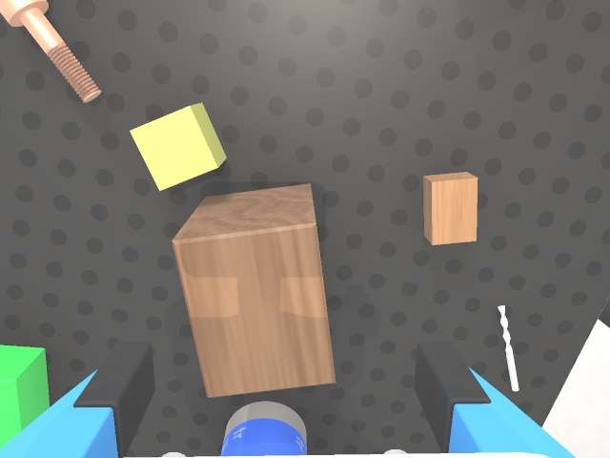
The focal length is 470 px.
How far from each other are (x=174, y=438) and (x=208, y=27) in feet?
0.786

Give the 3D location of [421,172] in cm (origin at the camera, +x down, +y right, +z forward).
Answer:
(-3.0, 6.1, 24.3)

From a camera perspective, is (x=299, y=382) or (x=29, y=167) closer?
(x=299, y=382)

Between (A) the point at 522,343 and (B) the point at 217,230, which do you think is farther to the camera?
(A) the point at 522,343

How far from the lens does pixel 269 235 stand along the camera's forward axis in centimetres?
17.6

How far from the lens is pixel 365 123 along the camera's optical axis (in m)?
0.235

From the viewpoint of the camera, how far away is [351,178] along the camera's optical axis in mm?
243

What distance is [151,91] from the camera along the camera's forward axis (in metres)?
0.228

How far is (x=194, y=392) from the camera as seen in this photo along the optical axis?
28.1 cm

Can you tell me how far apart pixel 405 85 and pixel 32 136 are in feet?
0.615

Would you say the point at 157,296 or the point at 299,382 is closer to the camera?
the point at 299,382

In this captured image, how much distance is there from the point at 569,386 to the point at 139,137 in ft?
5.120

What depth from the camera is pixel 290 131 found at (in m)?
0.235

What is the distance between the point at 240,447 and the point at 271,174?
14.8 centimetres

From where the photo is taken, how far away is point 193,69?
22.5 cm

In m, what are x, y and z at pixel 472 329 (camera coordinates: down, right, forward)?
(0.059, 0.098, 0.272)

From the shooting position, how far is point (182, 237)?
0.180 meters
